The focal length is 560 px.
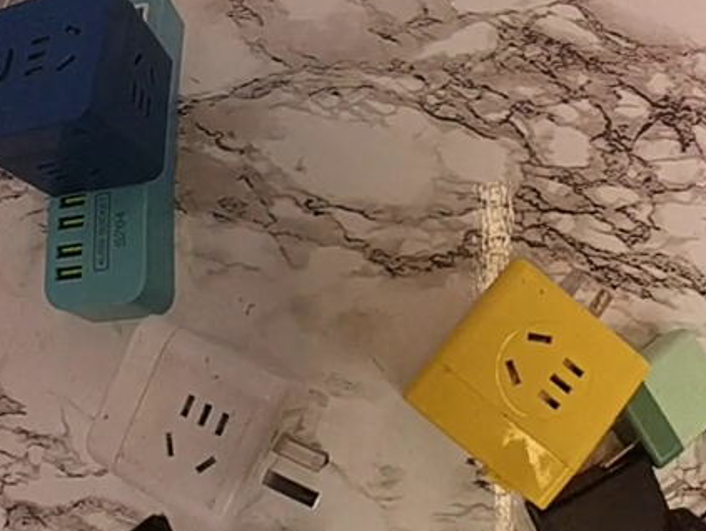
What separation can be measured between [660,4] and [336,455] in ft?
0.94

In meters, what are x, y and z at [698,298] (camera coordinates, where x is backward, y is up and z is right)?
(-0.222, -0.015, 0.156)

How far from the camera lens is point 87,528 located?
21.9 cm

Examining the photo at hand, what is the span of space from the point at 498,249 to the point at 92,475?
20.6 cm

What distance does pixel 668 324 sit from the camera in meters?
0.22

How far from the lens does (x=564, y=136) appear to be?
244 mm

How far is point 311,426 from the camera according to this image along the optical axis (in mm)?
223

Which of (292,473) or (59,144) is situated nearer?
(59,144)

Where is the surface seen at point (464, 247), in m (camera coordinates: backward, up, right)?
(-0.235, 0.007, 0.047)

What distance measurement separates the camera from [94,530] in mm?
219

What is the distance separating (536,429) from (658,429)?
0.07m

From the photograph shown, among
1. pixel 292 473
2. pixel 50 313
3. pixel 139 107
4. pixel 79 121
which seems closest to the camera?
pixel 79 121

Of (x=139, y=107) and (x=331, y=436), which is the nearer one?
(x=139, y=107)

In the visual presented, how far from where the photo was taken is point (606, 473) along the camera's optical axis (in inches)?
7.41

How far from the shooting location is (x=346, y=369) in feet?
0.75

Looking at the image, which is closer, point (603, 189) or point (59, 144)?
point (59, 144)

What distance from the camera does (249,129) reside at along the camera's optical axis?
0.26 meters

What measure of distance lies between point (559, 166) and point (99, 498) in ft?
0.84

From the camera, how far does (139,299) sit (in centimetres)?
21.4

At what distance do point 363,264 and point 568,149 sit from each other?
0.11 meters

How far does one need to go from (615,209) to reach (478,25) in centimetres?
11.4

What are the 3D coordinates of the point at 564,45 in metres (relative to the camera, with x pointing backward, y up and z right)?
(-0.255, 0.111, 0.105)

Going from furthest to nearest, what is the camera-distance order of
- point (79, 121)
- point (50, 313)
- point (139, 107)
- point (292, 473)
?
point (50, 313)
point (292, 473)
point (139, 107)
point (79, 121)
